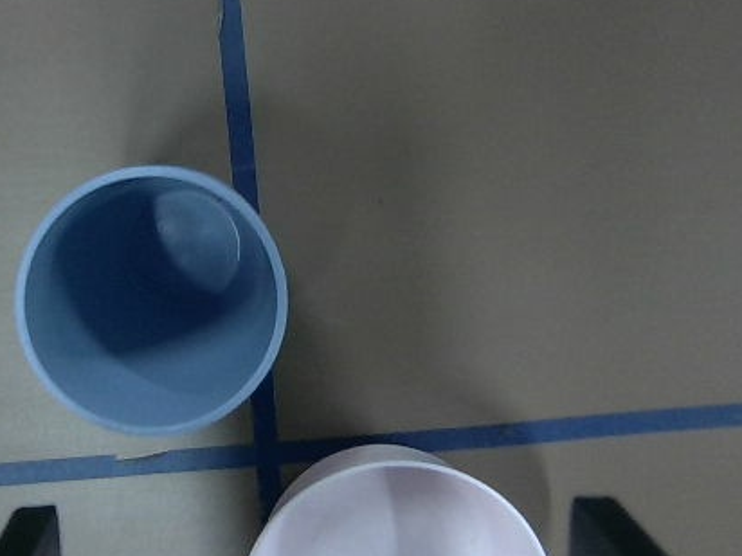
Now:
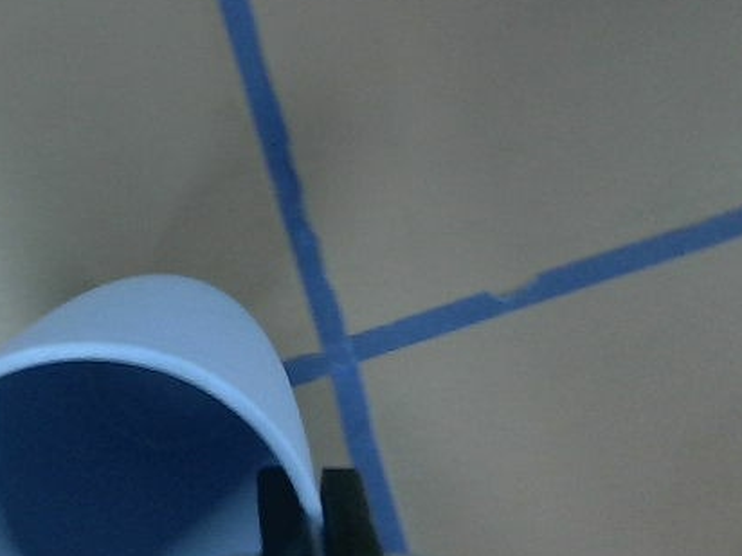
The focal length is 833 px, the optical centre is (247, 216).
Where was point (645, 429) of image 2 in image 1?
out of view
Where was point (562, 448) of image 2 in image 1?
out of view
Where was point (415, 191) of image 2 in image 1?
out of view
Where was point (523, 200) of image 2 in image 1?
out of view
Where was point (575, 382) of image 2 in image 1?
out of view
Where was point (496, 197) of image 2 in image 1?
out of view
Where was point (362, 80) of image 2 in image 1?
out of view
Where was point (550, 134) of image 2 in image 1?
out of view
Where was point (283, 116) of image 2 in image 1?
out of view
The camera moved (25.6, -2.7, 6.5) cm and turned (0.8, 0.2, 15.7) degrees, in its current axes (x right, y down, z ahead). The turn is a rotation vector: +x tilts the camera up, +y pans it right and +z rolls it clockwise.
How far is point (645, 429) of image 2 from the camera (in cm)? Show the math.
Same point in image 1: out of view, so can't triangulate
Estimated depth ≈ 28.5 cm
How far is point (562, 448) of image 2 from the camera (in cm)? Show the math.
Same point in image 1: out of view, so can't triangulate
Estimated depth ≈ 28.5 cm
